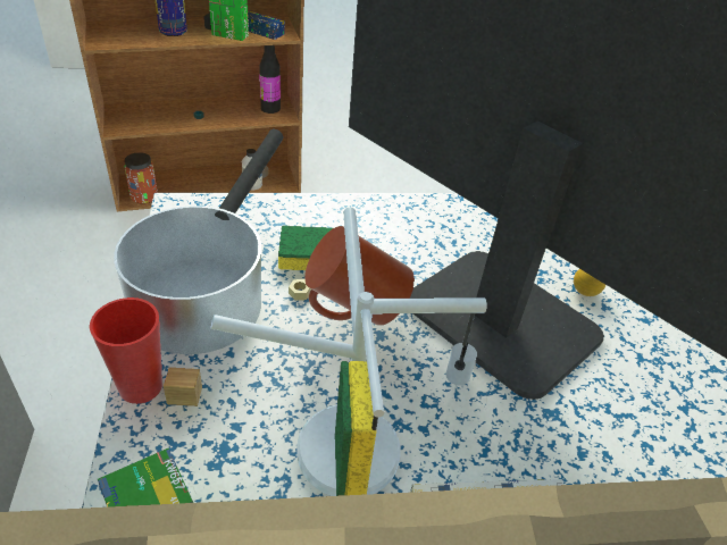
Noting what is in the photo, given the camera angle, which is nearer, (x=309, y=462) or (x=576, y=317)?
(x=309, y=462)

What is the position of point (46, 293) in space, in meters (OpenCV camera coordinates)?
(-0.837, 0.055, 1.682)

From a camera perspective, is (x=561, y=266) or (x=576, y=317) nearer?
(x=576, y=317)

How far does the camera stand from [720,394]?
784 mm

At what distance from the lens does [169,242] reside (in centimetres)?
84.1

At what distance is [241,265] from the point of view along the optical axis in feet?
2.825

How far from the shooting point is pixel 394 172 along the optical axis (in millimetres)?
2235

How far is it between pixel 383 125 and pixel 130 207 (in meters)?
1.340

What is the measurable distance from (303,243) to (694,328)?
1.588 ft

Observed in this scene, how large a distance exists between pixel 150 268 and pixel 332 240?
0.271 m

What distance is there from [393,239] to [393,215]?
0.058 meters

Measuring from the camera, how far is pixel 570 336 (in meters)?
0.821

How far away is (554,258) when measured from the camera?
95.0 cm

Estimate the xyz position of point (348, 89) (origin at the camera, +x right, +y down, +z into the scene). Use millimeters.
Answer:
(-64, -758, 2665)

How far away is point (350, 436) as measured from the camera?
46.9cm

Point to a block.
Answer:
[183, 386]

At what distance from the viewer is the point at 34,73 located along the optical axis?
256.7 centimetres

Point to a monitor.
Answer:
(619, 168)

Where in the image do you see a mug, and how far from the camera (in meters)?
(335, 277), 0.687 meters

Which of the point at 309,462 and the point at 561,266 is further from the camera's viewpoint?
the point at 561,266

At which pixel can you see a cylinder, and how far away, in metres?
(469, 360), 0.736 metres
